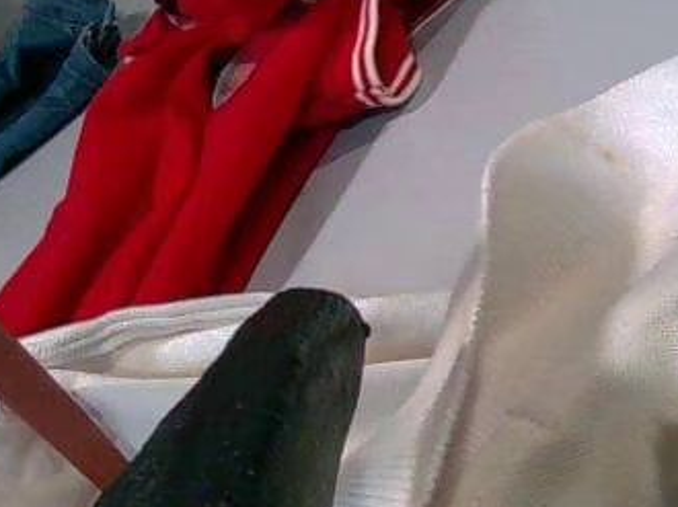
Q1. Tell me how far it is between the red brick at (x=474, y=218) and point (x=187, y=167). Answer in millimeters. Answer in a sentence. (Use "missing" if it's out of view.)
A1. missing

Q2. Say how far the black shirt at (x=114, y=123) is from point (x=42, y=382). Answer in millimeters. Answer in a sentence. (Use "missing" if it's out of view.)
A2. missing

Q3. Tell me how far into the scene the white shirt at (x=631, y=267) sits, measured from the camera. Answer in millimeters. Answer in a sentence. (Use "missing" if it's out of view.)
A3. It's 134mm away.

